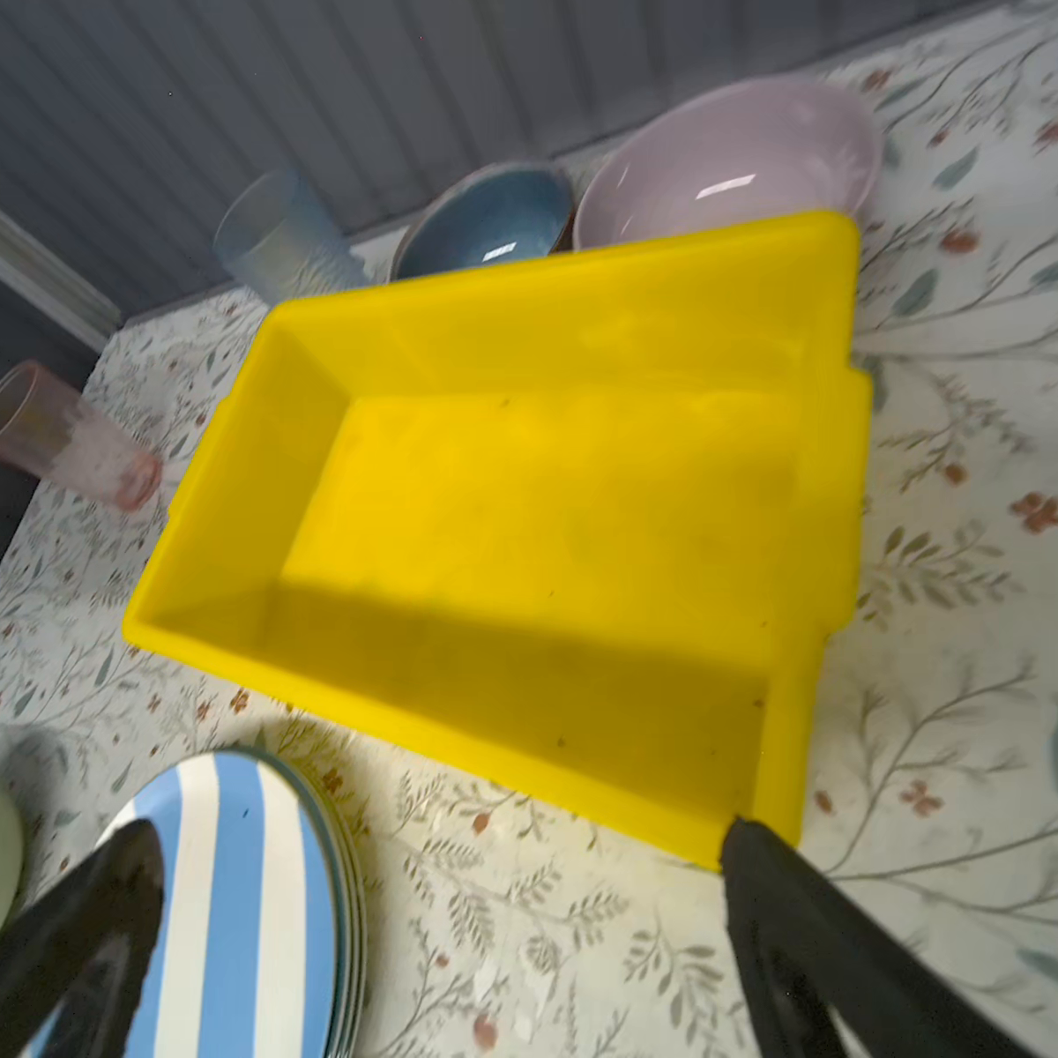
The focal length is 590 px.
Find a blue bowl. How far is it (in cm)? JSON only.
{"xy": [497, 218], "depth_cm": 46.1}
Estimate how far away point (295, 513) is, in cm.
45.5
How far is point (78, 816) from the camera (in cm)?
45.4
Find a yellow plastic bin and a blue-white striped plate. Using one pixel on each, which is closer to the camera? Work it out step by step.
Yellow plastic bin: pixel (509, 538), depth ~ 36.6 cm
Blue-white striped plate: pixel (239, 989), depth ~ 29.4 cm
Comparison: 29.4 < 36.6
Closer: blue-white striped plate
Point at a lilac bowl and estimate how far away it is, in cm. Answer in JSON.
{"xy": [773, 145], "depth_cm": 36.3}
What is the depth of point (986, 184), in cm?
32.0
